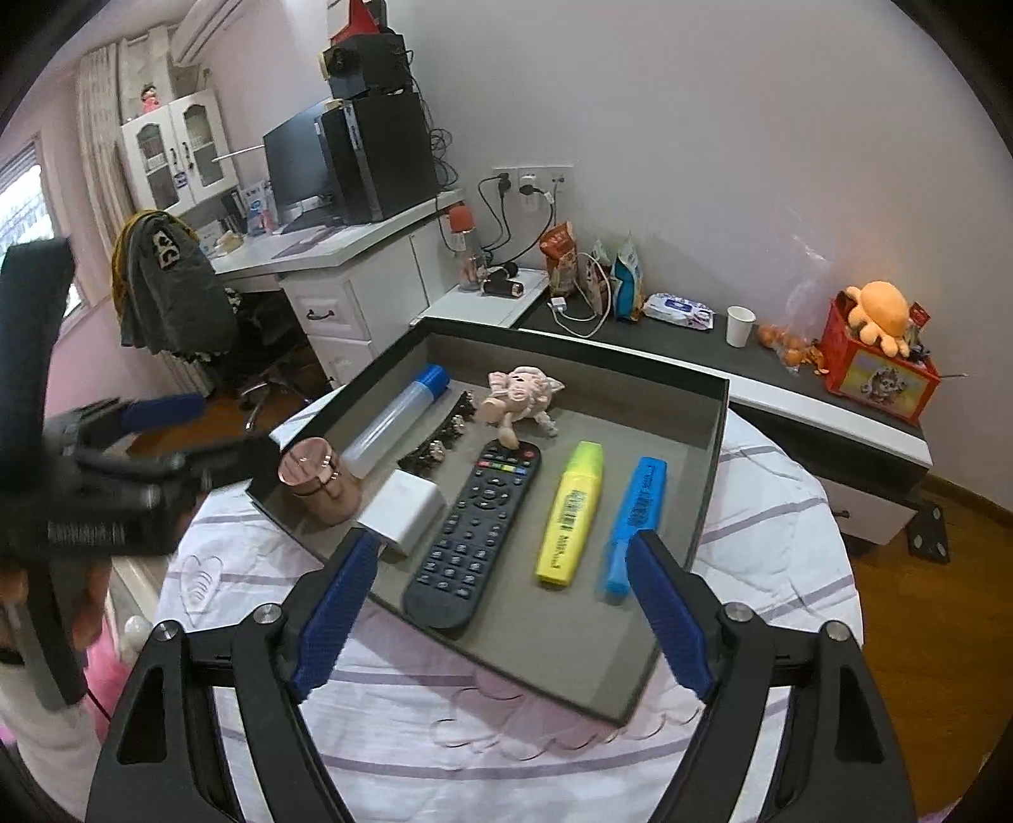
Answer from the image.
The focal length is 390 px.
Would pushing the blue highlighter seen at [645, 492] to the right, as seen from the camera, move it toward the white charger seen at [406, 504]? No
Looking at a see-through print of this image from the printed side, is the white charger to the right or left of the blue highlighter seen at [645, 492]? Left
